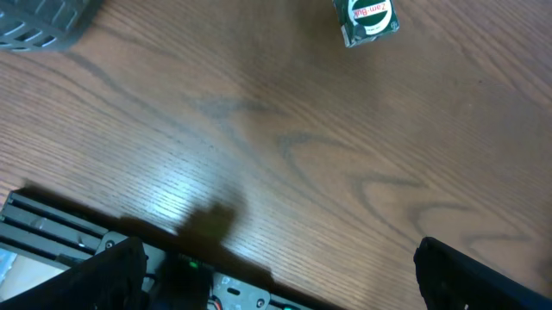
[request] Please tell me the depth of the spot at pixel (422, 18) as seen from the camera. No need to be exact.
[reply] Approximately 36 cm.
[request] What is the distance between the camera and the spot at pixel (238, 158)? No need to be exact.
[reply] It's roughly 34 cm from the lens.
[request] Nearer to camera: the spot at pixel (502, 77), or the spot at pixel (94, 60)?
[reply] Closer: the spot at pixel (94, 60)
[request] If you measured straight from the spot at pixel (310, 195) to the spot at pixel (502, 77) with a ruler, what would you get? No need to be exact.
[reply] About 32 cm.
